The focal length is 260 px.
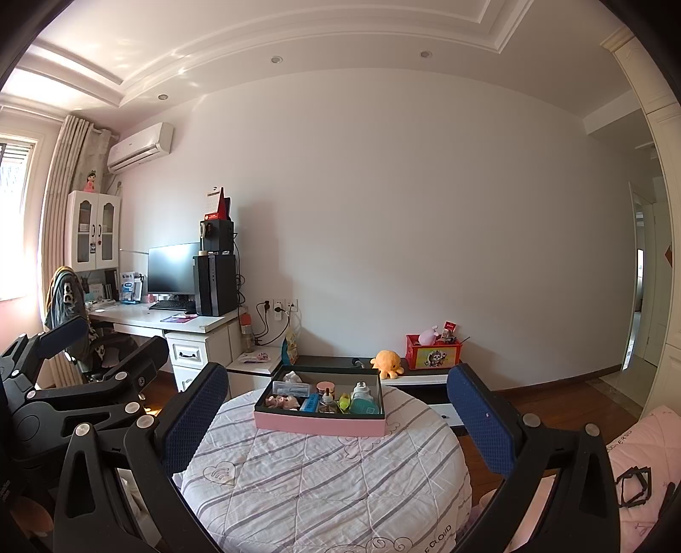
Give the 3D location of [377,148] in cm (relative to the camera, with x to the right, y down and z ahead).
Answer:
(28.2, -94.9, 154.9)

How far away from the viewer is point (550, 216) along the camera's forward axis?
1457mm

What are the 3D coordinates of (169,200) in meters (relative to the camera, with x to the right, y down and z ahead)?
(-1.344, -0.733, 1.722)

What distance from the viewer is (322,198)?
1617mm

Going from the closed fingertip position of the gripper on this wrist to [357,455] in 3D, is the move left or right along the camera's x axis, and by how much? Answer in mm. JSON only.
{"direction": "right", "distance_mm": 40}

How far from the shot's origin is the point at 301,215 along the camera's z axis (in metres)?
1.639

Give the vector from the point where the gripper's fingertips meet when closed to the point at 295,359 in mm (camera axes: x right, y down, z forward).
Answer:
(-255, 401, 1498)

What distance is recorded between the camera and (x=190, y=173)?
1.683 meters

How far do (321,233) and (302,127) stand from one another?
2.606ft

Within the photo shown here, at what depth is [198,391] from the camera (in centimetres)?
9.0

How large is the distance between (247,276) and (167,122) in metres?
1.721

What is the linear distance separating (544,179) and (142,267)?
3.402 metres

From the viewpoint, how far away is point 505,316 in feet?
5.160

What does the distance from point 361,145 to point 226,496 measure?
6.052ft

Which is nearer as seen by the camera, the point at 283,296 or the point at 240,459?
the point at 240,459

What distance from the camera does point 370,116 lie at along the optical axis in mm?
1524

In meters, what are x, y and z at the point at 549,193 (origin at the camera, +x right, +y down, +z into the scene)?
(1.676, -0.764, 1.436)

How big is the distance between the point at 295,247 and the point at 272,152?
0.711m

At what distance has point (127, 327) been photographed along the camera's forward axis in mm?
1269

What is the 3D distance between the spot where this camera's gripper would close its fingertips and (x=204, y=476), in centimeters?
41.1

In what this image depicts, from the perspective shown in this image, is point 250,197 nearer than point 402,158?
No

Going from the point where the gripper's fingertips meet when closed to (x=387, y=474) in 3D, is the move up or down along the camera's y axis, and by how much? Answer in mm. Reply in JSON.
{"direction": "down", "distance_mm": 276}

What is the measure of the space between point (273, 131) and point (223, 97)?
67.3 cm

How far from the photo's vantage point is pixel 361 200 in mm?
1596
